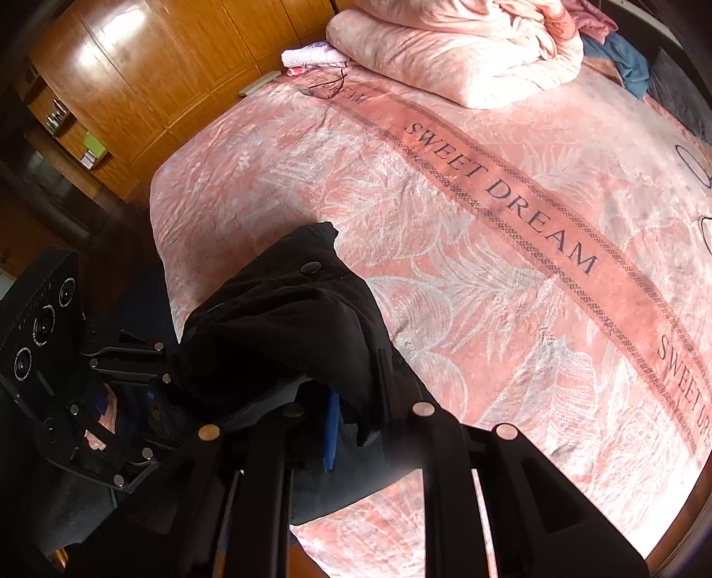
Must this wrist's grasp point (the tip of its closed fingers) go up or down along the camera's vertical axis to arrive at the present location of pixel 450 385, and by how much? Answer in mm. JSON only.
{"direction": "down", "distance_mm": 70}

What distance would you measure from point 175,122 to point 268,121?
1.43 m

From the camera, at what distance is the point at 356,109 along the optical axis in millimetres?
531

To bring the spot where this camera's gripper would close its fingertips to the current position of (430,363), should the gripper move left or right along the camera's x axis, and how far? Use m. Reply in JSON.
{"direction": "right", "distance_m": 0.083}

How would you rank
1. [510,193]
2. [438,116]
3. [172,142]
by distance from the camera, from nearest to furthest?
[510,193] < [438,116] < [172,142]

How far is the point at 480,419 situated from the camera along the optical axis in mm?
259

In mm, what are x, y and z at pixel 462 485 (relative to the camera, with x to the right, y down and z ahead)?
(28, 51, 54)

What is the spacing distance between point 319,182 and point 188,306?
0.33 meters

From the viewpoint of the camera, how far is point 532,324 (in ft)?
0.92

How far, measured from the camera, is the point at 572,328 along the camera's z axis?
262mm

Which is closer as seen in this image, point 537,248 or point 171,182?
point 537,248

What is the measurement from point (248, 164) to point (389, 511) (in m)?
0.69

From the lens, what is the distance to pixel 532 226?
327 millimetres

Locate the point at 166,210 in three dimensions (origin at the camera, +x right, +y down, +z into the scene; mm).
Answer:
(-528, -226, 596)

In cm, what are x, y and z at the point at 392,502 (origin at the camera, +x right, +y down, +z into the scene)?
(3.9, 23.2, 23.3)

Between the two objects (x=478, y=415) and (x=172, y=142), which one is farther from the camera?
(x=172, y=142)

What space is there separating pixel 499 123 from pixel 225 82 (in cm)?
189.1

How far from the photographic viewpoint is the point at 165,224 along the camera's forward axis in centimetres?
56.4

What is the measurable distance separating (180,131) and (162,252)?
157.8 cm

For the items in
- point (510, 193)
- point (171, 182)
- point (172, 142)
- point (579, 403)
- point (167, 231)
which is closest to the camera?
point (579, 403)

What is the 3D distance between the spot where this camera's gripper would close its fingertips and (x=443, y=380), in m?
0.20

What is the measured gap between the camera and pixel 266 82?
136.5cm

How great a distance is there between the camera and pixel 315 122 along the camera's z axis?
1.814 feet

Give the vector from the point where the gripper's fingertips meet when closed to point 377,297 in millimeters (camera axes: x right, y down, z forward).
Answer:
(24, -29, 220)

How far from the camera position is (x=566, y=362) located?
251 mm

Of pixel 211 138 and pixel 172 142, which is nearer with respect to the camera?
pixel 211 138

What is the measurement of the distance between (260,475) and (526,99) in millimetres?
765
